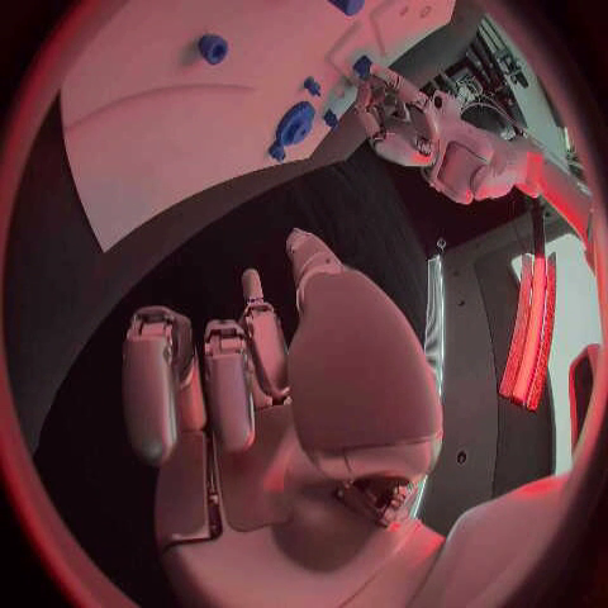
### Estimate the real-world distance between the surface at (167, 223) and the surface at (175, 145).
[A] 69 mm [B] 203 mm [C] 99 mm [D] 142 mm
C

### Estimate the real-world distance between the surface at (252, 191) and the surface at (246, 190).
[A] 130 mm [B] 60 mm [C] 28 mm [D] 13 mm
C

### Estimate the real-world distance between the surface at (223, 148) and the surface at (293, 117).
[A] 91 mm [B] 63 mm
A

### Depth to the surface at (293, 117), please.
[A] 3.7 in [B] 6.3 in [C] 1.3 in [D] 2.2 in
B

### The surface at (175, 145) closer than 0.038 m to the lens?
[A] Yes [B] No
B

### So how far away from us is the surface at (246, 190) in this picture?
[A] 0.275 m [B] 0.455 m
A

